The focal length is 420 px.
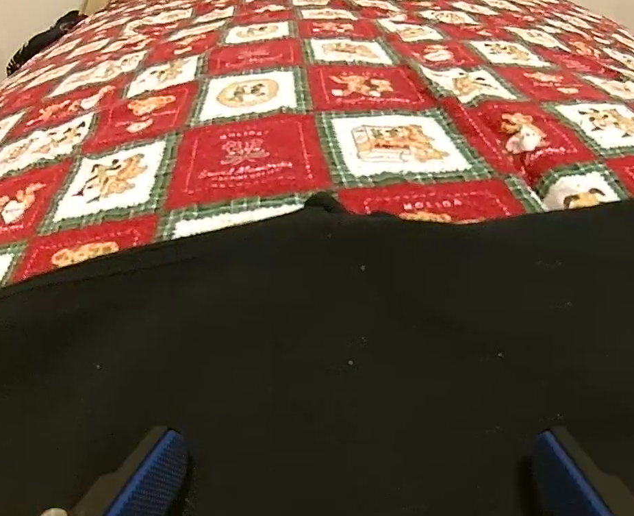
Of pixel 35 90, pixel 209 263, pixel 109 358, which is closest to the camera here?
pixel 109 358

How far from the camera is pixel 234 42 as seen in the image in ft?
1.405

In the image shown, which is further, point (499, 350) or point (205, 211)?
point (205, 211)

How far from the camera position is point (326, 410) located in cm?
11.5

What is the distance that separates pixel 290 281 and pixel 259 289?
0.012 meters

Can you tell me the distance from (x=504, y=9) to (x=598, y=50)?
217 mm

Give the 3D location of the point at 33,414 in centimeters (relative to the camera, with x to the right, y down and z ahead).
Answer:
(-10.5, 5.2, 11.9)

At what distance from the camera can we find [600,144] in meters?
0.230

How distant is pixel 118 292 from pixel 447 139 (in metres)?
0.215

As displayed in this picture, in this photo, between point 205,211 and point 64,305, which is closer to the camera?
point 64,305

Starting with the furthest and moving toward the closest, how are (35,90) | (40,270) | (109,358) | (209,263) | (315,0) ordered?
(315,0)
(35,90)
(40,270)
(209,263)
(109,358)

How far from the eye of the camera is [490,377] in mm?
117

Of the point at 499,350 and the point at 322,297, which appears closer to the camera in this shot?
the point at 499,350

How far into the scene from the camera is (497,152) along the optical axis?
24.2cm

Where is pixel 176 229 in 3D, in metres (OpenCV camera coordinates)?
(-0.071, -0.016, 0.205)

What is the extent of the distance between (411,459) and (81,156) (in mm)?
309

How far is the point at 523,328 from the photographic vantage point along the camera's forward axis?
12.8 cm

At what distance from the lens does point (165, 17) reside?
0.712 meters

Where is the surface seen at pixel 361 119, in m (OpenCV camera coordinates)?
(0.029, -0.096, 0.278)

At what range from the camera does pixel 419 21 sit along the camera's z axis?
0.505 meters

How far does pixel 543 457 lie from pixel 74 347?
6.31 inches

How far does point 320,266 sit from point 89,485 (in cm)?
11.0

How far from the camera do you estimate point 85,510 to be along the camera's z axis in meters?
0.065
